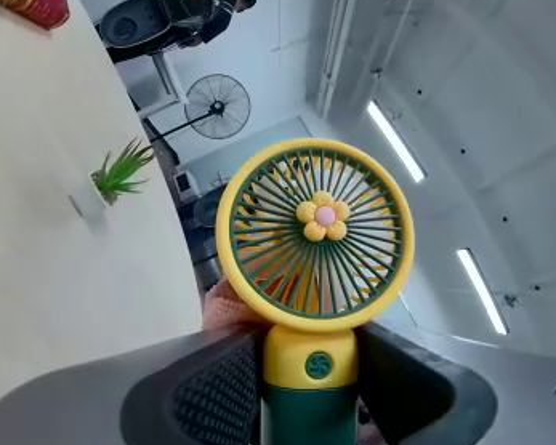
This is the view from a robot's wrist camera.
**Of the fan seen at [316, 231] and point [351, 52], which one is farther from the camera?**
Point [351, 52], by depth.

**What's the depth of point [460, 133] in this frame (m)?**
It's 2.64m away.

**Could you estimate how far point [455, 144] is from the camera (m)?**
Looks like 2.80m.

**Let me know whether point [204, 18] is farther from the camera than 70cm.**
yes

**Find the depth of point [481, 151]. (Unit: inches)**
Estimated at 97in.

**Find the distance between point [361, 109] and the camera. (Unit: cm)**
It's 411cm away.

